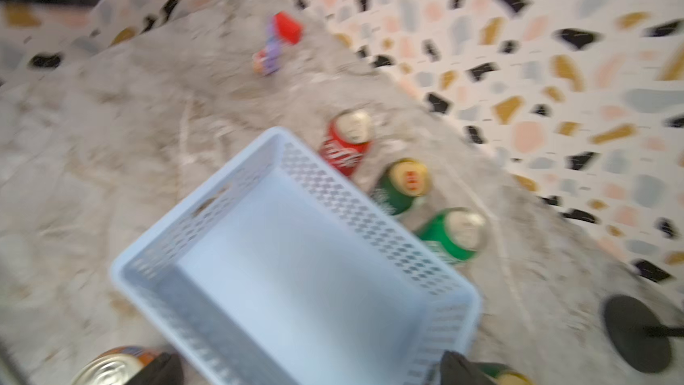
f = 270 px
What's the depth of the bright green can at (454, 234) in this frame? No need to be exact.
around 33 cm
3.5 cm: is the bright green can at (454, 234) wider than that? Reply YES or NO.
YES
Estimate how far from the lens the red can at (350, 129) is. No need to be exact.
around 36 cm
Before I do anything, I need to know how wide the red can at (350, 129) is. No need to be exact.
around 6 cm
